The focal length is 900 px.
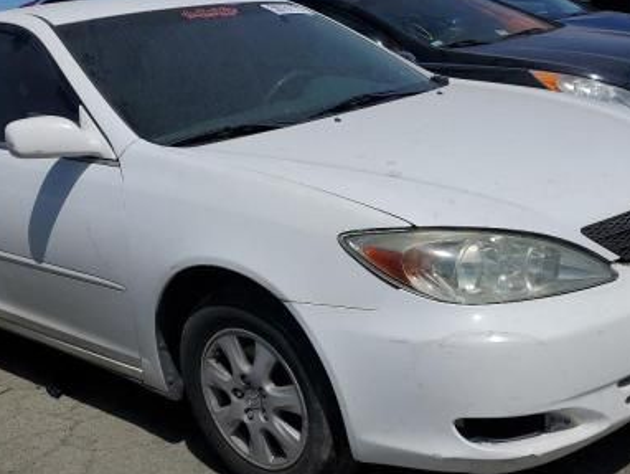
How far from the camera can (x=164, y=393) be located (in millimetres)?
3044

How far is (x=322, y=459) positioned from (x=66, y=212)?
1247 millimetres

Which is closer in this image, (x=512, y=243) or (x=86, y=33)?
(x=512, y=243)

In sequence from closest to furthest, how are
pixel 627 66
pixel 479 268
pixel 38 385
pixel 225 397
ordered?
pixel 479 268
pixel 225 397
pixel 38 385
pixel 627 66

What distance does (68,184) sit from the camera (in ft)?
10.1

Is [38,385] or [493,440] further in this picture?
[38,385]

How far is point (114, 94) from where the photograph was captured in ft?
10.2

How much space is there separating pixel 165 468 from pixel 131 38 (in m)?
1.56

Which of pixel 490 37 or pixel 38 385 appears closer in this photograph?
pixel 38 385

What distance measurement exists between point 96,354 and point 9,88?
113 cm

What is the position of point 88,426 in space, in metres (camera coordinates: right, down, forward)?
(-0.89, 0.74, 3.50)

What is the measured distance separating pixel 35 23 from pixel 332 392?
75.8 inches

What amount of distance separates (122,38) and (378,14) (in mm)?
3024

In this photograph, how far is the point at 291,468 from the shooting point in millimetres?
2669

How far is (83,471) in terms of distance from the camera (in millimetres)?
3165

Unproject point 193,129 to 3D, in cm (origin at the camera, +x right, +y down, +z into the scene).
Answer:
(-40, -35, 300)

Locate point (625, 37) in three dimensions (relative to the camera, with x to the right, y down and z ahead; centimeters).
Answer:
(211, -135, 613)

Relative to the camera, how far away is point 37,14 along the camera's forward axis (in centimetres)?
356

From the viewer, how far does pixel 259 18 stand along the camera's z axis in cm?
378

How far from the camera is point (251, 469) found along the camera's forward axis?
2.81 metres

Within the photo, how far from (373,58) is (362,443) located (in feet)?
6.49

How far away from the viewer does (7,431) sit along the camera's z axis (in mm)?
3558

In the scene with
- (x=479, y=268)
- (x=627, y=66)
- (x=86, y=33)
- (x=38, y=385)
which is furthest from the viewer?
(x=627, y=66)
